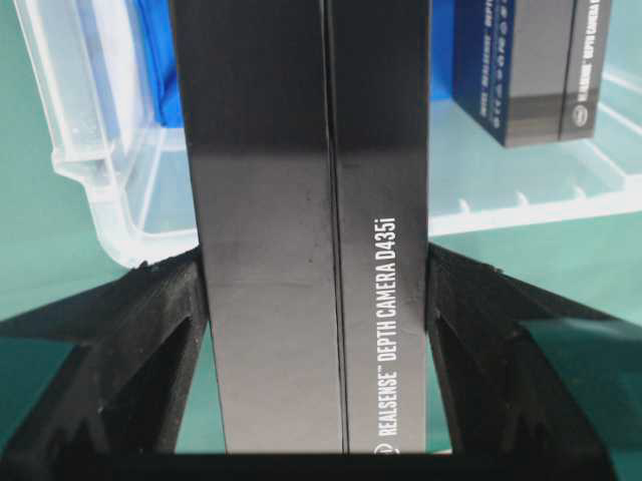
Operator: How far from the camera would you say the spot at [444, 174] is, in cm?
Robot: 35
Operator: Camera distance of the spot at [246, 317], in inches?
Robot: 6
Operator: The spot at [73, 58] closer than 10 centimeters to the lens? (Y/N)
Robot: N
